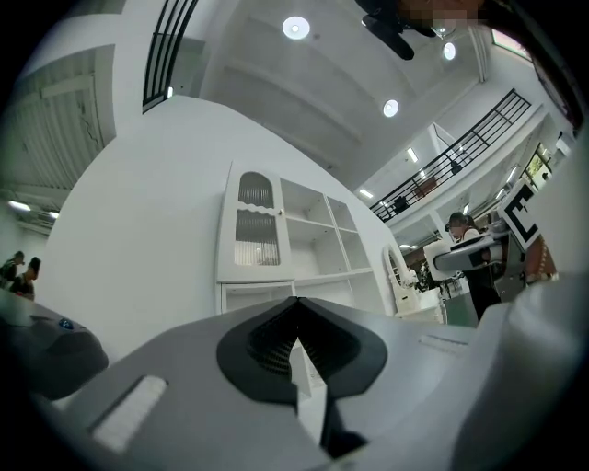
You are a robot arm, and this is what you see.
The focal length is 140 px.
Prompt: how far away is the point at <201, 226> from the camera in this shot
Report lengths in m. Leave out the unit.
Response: 0.66

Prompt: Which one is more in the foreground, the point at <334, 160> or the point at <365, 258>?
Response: point at <365, 258>

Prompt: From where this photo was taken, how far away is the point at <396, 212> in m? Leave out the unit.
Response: 4.03

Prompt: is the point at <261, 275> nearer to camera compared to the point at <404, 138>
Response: yes

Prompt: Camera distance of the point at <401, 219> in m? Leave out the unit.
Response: 3.57

